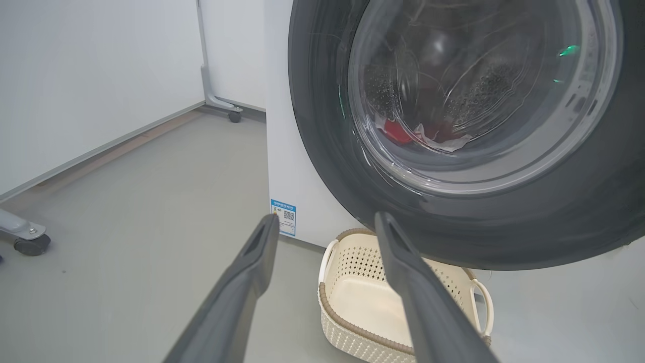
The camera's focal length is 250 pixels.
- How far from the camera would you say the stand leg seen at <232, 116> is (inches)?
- ~41.3 inches
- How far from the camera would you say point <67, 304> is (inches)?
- ~16.2 inches
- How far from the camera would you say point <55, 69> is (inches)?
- ~23.4 inches
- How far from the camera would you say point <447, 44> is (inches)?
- ~14.5 inches
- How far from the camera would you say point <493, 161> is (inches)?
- ~15.8 inches
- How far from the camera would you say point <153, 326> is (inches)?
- ~16.6 inches
